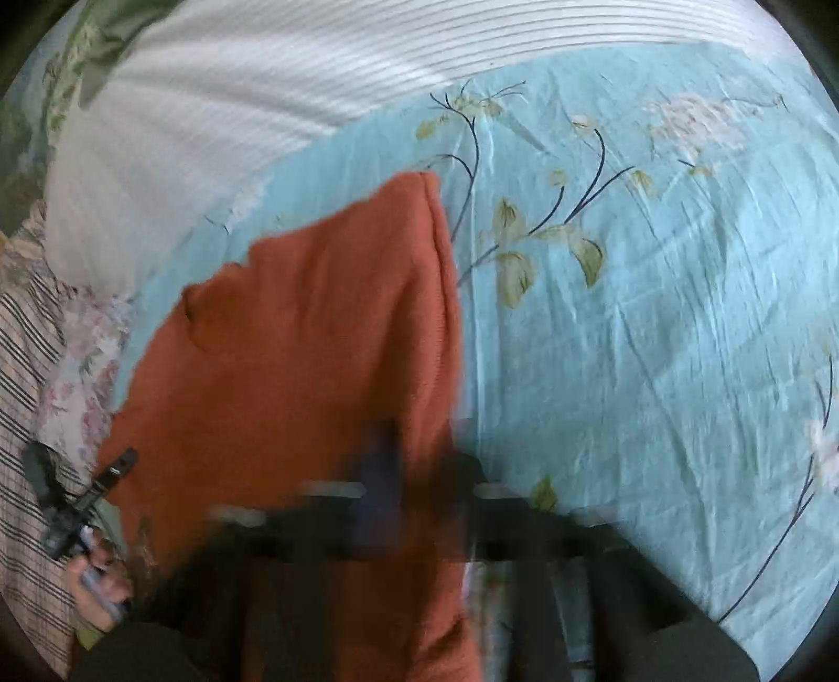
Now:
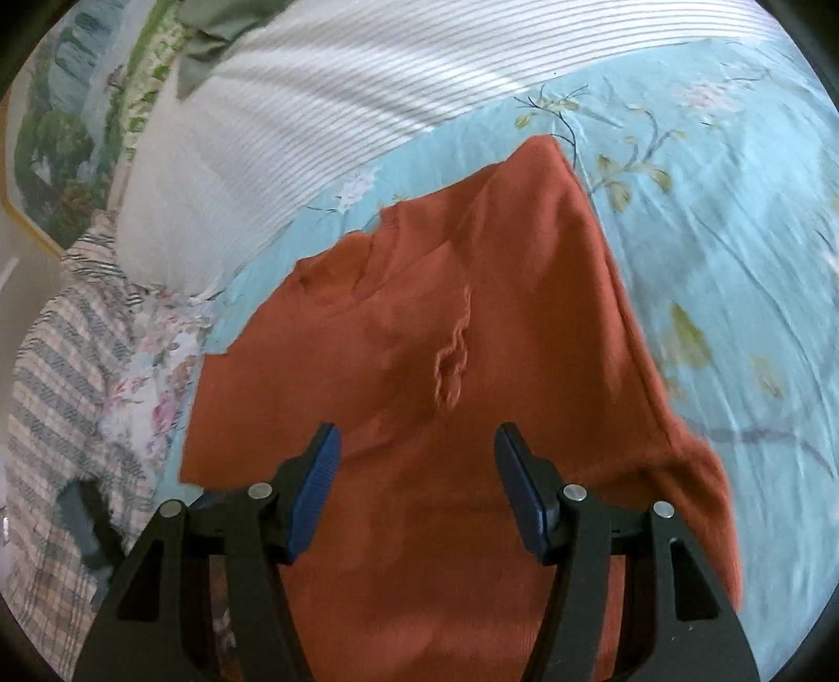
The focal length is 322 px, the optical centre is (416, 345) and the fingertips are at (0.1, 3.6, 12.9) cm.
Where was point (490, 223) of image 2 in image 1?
[326, 298]
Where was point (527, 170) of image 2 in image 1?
[378, 228]
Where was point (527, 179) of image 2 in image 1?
[374, 242]
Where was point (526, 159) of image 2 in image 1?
[382, 209]
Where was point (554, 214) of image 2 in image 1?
[387, 309]
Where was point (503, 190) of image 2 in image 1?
[345, 253]
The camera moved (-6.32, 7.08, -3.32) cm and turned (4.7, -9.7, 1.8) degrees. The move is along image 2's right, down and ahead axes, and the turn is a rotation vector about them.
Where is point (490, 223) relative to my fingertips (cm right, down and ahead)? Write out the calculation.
In image 1: (326, 298)
Lens distortion: too large to triangulate
Depth ≈ 19.2 cm
Right of the camera ≈ 4.7 cm
Down from the camera ≈ -7.8 cm
Offset = (right, down, depth) - fingertips = (4.7, -7.8, 19.2) - (0.1, 3.6, 12.9) = (4.6, -11.4, 6.3) cm
Is that point where the fingertips would close? no
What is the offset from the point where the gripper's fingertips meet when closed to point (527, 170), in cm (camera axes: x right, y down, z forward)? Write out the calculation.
In image 1: (378, 228)
Lens distortion: too large to triangulate
Depth ≈ 17.0 cm
Right of the camera ≈ 6.9 cm
Down from the camera ≈ -10.9 cm
Offset = (right, down, depth) - fingertips = (6.9, -10.9, 17.0) - (0.1, 3.6, 12.9) = (6.8, -14.5, 4.1) cm
Is that point where the fingertips would close? no
